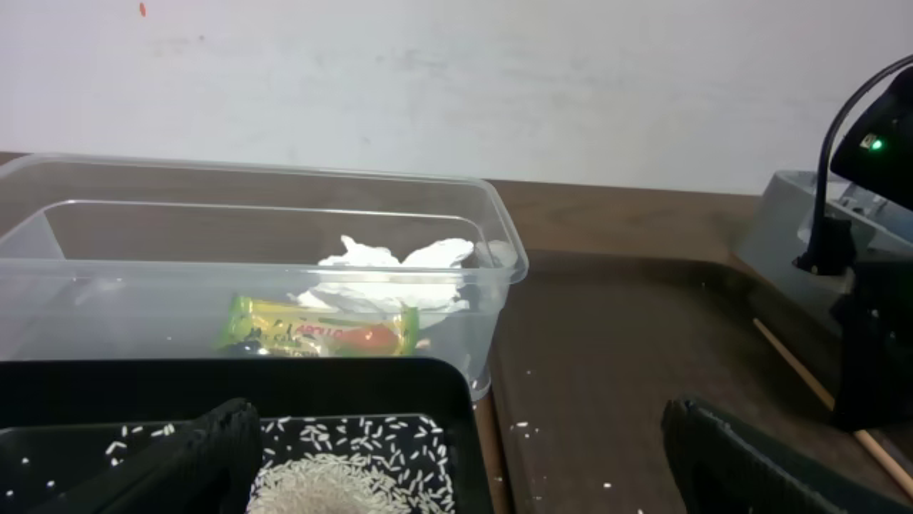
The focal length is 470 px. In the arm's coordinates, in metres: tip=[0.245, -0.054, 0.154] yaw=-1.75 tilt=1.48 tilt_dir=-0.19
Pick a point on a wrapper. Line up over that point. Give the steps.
Wrapper: pixel (321, 331)
Going straight down, the gripper lands: below the picture
Gap right in the picture ≈ -0.063 m
Gap up in the picture ≈ 0.139 m
Picture right, in the arm's axes = (cos(yaw), sin(yaw)) = (cos(-1.75), sin(-1.75)) = (-0.178, -0.984)
Picture up, in the arm's axes = (-sin(yaw), cos(yaw)) = (0.984, -0.178)
Move = gap right · picture right + gap up · picture up = -0.063 · (-0.178, -0.984) + 0.139 · (0.984, -0.178) = (0.148, 0.037) m
New position = tip + move = (0.245, -0.054) + (0.148, 0.037) = (0.393, -0.017) m
Length of the move = √(0.148² + 0.037²) = 0.153 m
Lined up already (within 0.02 m)? 0.153 ≥ 0.02, so no
